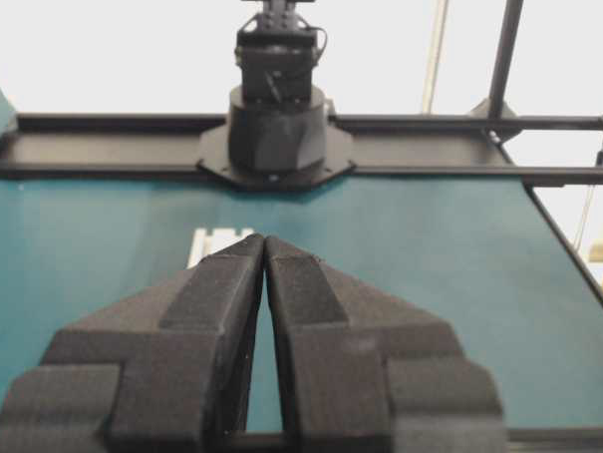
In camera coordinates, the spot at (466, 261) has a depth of 69.3 cm.
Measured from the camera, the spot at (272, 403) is 49.7 cm away.
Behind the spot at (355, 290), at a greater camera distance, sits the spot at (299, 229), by 62.7 cm.
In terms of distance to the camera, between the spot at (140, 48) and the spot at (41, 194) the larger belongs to the spot at (140, 48).
